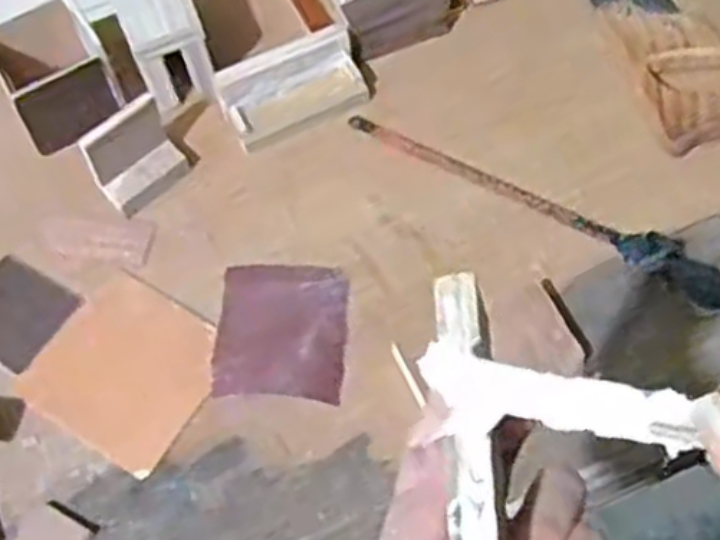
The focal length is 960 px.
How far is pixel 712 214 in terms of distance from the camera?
2.199 ft

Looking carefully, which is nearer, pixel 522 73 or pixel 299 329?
pixel 299 329

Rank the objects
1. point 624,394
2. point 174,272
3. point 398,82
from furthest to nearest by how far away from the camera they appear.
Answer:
point 398,82 → point 174,272 → point 624,394

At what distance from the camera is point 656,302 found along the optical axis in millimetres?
616

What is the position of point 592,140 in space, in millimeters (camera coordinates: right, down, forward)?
(167, -93, 693)

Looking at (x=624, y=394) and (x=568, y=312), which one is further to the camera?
(x=568, y=312)

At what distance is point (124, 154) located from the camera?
26.22 inches

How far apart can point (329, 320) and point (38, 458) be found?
20.1cm

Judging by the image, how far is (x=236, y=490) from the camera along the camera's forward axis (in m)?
0.58

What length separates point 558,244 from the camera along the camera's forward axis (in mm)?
653

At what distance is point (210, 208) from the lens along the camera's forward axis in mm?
677

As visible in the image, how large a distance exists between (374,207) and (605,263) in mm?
161

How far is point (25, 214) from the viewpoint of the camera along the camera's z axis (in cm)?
68.2

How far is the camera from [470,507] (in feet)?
0.96

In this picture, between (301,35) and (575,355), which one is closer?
(575,355)

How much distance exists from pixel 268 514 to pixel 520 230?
25.4 centimetres

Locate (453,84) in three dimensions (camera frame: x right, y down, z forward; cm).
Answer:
(7.0, -13.9, 72.1)

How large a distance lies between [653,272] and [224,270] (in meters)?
0.28

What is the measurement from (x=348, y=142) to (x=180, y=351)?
0.649ft

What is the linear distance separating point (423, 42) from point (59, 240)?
310 mm

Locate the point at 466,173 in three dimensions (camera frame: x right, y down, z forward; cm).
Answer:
(7.6, -6.9, 68.6)

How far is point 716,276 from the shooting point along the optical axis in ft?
2.04

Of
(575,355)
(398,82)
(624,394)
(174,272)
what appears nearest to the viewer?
(624,394)
